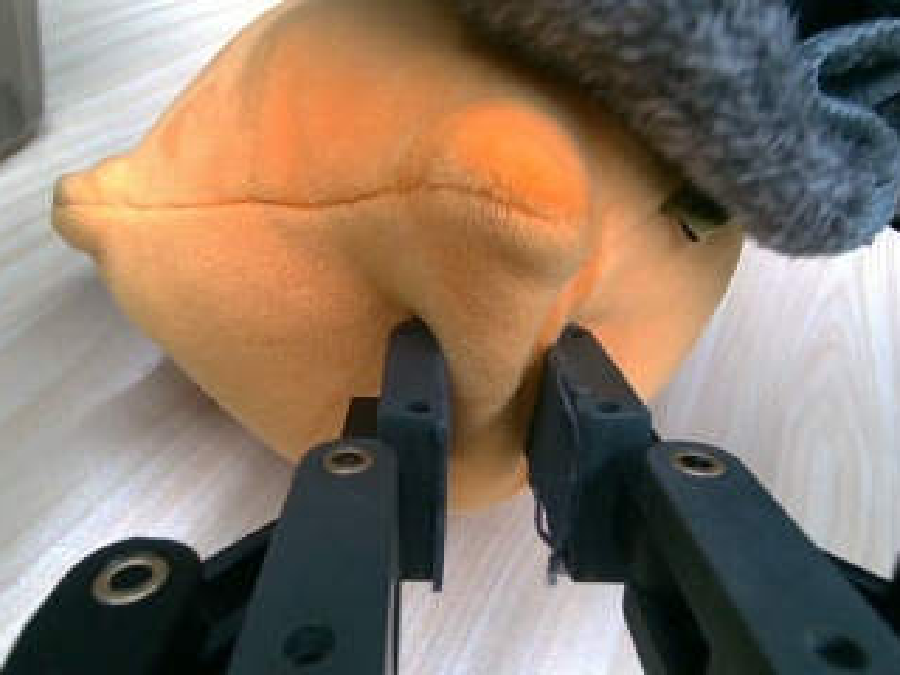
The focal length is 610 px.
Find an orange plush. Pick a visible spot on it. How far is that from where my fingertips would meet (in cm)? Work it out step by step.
Where the fingertips would meet: at (488, 371), depth ≈ 11.2 cm
Orange plush: at (372, 181), depth ≈ 8.9 cm
Forward = object depth - fingertip depth = 8.9 - 11.2 = -2.3 cm
Right of the fingertips ≈ -1.9 cm
Down from the fingertips ≈ -2.9 cm
Total distance = √(forward² + right² + down²) = √((-2.3)² + (-1.9)² + (-2.9)²) = 4.2 cm
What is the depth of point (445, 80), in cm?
10.3
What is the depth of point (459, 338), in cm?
9.1
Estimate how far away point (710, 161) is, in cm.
9.5
